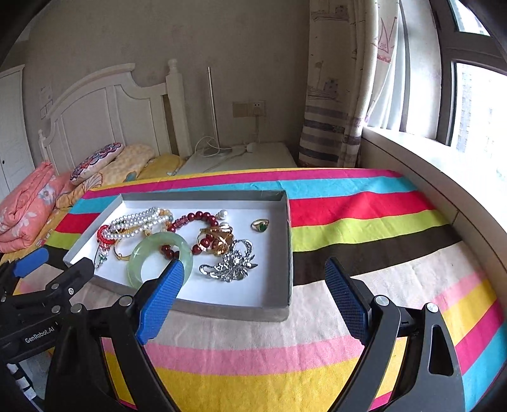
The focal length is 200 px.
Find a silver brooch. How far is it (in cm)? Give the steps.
Position in the image: (231, 264)
Endpoints: (213, 278), (252, 250)
Size in pixels = √((252 − 213)² + (278 − 250)²) = 48 px
True size ≈ 5.0 cm
Depth = focal length × true size / size in pixels = 200 × 5.0 / 48 = 20.8 cm
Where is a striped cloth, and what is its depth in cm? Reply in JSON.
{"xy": [364, 222], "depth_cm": 25.0}
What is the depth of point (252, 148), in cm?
94.1
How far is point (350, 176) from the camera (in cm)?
36.7
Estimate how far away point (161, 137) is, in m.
1.009
